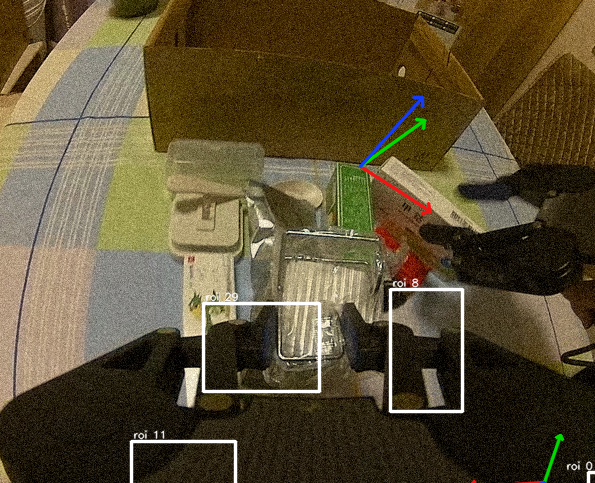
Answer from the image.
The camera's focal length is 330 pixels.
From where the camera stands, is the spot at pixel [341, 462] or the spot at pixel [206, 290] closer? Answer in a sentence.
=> The spot at pixel [341, 462] sits closer.
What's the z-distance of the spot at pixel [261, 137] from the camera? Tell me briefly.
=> 12.7 in or so.
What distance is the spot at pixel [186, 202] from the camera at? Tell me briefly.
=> Depth: 10.7 in.
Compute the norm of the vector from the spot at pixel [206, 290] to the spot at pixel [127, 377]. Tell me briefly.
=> About 7.3 in, straight-line.
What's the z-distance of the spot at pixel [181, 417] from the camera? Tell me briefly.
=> Estimated at 2.2 in.
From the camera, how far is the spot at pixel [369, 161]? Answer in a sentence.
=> The depth is 14.6 in.
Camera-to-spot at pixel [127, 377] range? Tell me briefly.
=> About 2.6 in from the camera.
